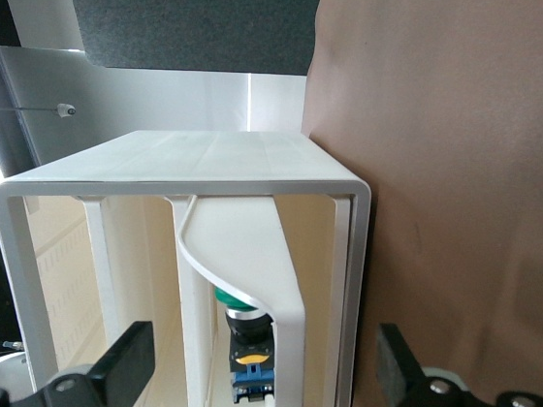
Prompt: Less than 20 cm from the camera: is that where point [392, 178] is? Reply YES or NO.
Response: NO

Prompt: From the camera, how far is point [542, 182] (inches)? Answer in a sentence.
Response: The distance between the lens and point [542, 182] is 5 in.

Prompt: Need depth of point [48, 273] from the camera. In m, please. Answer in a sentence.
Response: Point [48, 273] is at a depth of 0.34 m.

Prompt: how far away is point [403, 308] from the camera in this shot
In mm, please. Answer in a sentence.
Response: Seen from the camera, point [403, 308] lies at a depth of 252 mm.

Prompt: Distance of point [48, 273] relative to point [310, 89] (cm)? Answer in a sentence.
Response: The 3D distance between point [310, 89] and point [48, 273] comes to 48 cm.

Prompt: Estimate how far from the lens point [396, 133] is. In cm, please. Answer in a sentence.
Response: The distance between the lens and point [396, 133] is 27 cm.

